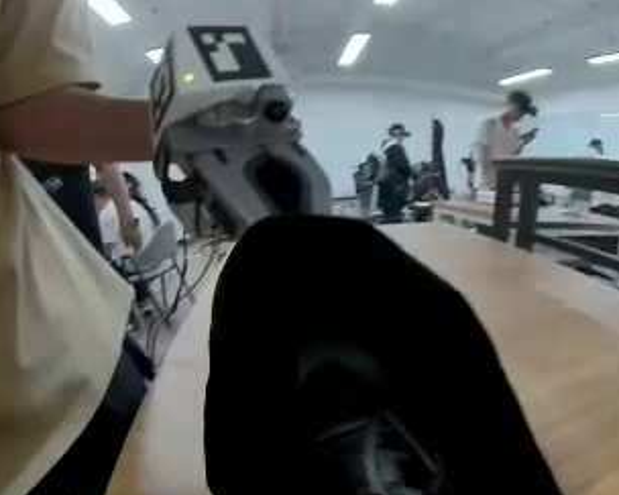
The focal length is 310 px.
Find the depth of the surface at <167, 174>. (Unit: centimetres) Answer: 23.5 centimetres from the camera.
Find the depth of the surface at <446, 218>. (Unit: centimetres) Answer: 200.1 centimetres from the camera.
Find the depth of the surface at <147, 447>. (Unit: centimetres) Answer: 23.6 centimetres from the camera.
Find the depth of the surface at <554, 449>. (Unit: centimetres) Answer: 14.7 centimetres from the camera.
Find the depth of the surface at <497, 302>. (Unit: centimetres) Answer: 41.8 centimetres from the camera.
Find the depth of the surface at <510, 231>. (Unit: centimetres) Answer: 100.9 centimetres from the camera.
